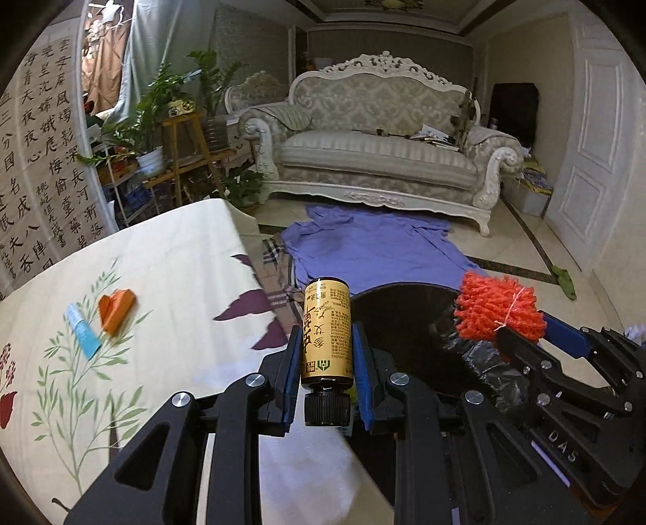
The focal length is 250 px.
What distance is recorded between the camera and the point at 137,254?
0.837 feet

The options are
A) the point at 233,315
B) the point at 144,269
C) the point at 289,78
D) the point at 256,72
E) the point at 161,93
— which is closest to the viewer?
the point at 233,315

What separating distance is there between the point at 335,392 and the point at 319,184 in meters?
1.591

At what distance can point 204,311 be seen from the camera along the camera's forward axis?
7.43 inches

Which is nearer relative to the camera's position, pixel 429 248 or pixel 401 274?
pixel 401 274

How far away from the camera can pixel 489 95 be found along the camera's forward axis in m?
2.762

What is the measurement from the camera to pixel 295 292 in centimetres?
106.9

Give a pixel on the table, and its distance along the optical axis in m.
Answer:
[170,259], 0.243 m

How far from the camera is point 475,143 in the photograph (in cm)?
124.9

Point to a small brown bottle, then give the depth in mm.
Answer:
[326, 335], 105 mm

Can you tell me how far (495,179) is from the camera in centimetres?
121.6

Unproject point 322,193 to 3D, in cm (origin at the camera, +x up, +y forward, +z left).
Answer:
(52.1, 159.3, 2.9)

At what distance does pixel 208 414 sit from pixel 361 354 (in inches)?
2.42

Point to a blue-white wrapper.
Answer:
[83, 331]

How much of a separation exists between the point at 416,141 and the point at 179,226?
1553 millimetres

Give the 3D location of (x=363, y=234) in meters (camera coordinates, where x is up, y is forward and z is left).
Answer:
(0.213, 1.400, -0.209)

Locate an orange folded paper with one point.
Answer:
(117, 311)

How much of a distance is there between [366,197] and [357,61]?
1.380 metres

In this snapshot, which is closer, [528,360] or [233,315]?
[528,360]

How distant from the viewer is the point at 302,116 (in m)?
1.721

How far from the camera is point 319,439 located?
119 millimetres
